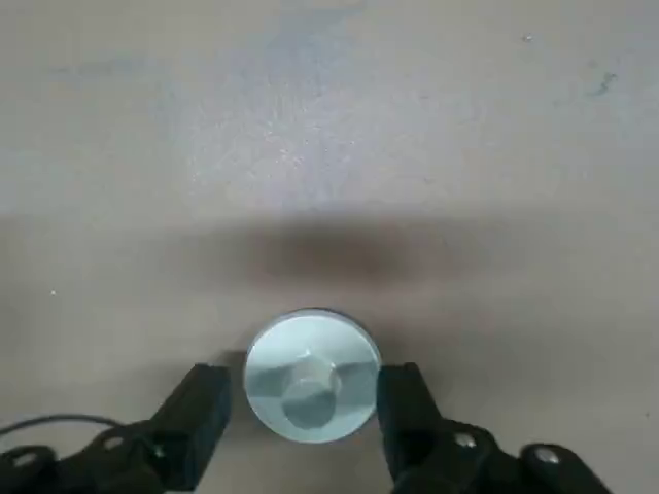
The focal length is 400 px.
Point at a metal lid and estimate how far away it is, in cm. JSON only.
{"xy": [311, 376], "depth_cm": 16.7}
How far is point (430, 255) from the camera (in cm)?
17.2
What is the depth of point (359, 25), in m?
0.16
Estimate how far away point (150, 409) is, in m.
0.18
